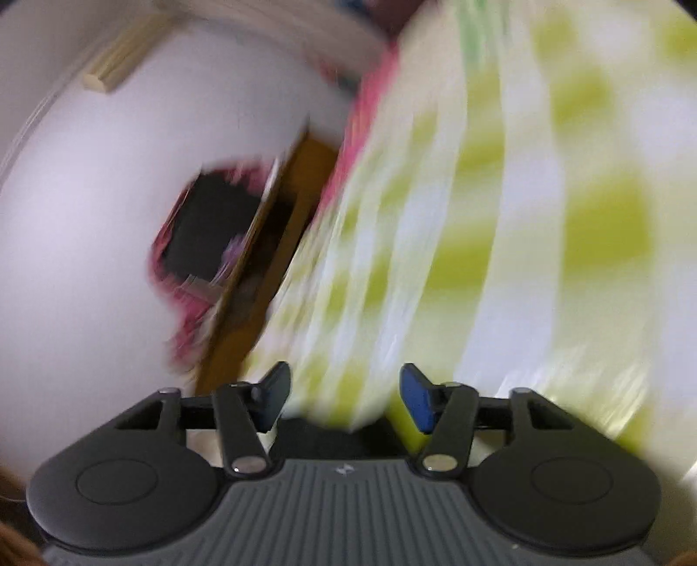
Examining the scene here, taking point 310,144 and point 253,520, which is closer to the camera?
point 253,520

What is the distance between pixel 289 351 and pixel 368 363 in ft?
1.046

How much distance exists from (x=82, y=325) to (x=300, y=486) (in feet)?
6.278

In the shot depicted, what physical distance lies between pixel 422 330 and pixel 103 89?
7.722 feet

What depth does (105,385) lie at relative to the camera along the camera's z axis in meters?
1.366

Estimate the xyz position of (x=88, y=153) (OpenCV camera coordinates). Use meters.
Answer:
(-1.550, -0.857, 1.374)

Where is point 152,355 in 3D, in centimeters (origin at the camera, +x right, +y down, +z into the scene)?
(-101.5, 32.1, 149.5)

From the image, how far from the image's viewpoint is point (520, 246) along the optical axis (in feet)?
0.572

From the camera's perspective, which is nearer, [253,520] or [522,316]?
[253,520]

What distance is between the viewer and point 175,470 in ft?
0.164

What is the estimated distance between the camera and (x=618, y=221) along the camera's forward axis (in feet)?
0.371

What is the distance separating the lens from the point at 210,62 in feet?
5.677

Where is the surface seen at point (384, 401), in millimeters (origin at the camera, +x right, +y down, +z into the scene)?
(29, 77, 227)

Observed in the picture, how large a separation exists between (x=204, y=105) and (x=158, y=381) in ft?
5.597

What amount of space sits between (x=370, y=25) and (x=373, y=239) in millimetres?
2085

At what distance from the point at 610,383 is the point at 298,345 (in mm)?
462

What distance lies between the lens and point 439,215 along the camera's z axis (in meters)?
0.273

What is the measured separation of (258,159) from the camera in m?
1.839

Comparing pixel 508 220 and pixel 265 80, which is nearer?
pixel 508 220

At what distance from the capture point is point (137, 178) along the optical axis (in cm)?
151.8

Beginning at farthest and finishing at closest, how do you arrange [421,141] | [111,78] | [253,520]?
[111,78] > [421,141] > [253,520]

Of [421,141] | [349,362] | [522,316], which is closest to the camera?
[522,316]

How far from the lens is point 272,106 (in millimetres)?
1897
